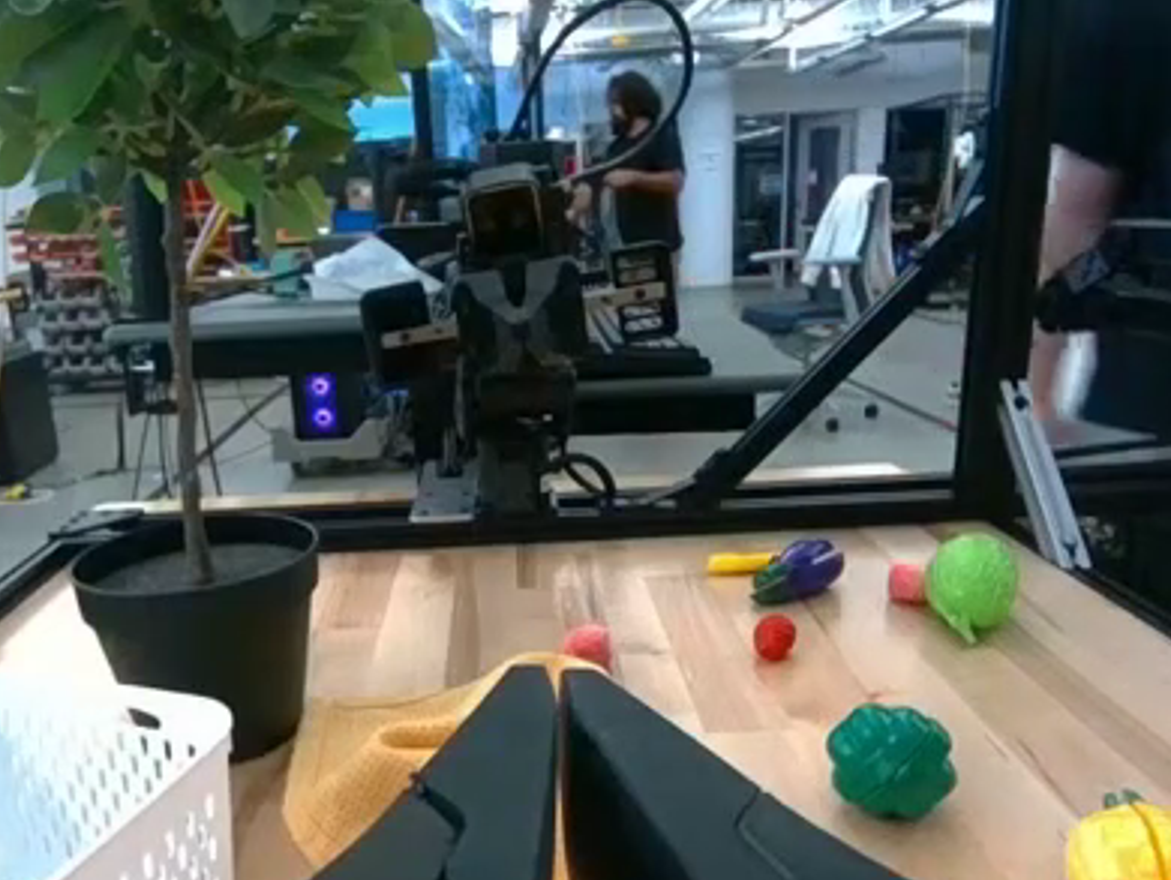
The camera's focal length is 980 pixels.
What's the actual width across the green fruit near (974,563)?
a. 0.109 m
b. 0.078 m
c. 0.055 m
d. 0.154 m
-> c. 0.055 m
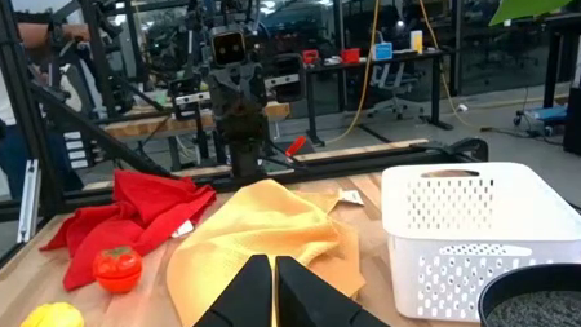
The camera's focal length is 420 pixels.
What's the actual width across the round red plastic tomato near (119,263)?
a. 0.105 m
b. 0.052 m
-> b. 0.052 m
